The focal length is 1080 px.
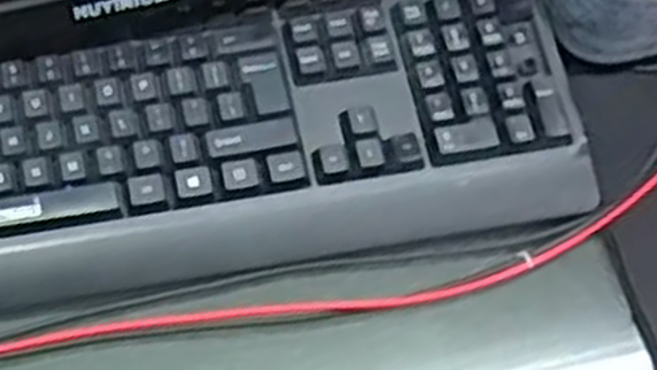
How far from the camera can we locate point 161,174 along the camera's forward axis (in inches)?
21.29

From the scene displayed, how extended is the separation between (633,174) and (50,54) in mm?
314

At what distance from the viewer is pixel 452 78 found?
1.904 ft

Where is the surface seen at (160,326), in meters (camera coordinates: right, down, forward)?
(-0.084, 0.071, 0.532)

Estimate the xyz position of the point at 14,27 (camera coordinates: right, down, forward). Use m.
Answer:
(-0.166, -0.084, 0.556)

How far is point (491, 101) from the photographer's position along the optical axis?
0.579m

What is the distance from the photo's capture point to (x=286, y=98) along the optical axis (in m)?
0.567

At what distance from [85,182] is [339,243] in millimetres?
133

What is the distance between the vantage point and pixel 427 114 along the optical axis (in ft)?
1.878

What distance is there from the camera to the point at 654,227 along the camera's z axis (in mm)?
585

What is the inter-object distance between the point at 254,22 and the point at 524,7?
0.483ft

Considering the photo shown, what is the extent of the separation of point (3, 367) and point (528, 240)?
27.4 centimetres

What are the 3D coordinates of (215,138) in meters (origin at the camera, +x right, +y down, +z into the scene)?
(-0.059, -0.024, 0.553)

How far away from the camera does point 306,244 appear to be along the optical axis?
549 mm

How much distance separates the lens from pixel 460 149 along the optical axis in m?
0.567

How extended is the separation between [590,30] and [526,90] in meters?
0.051

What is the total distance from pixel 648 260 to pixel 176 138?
0.248 metres

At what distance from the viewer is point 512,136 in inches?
22.60
